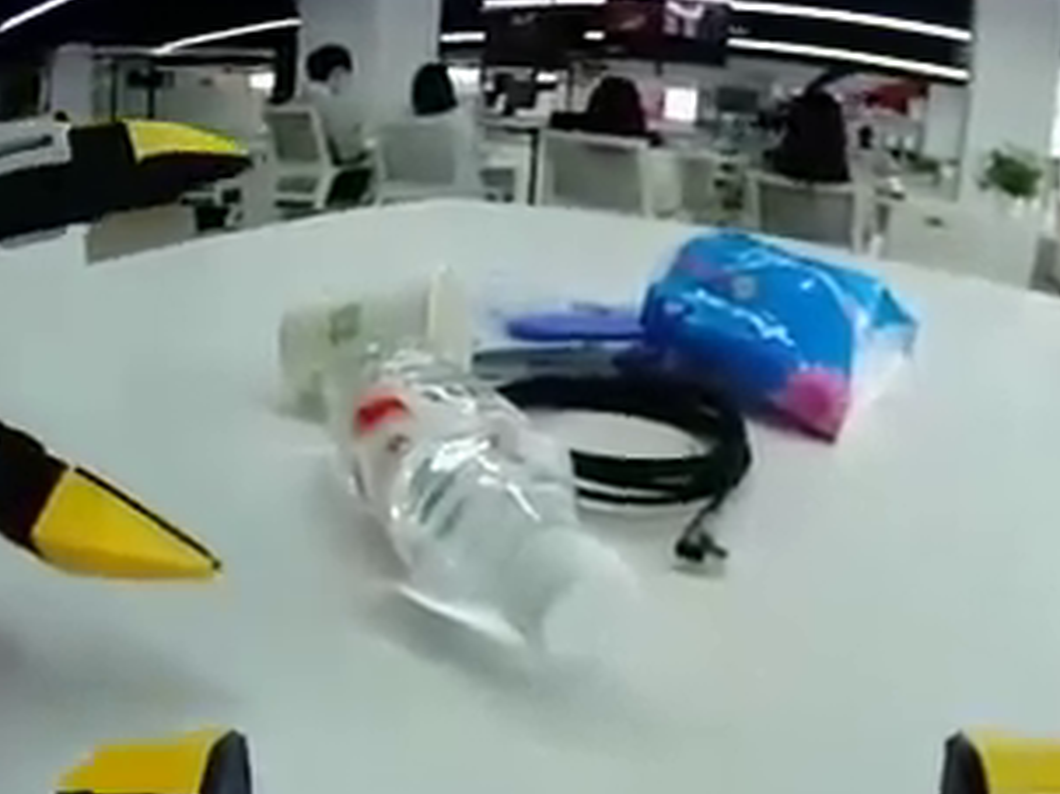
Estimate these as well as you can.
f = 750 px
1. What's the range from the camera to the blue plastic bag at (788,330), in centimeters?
It's about 39.0 cm away.
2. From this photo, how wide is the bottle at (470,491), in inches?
My estimate is 2.4 in.
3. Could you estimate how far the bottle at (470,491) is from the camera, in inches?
I'd estimate 8.3 in.
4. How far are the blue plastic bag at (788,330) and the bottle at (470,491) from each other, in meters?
Roughly 0.238 m.
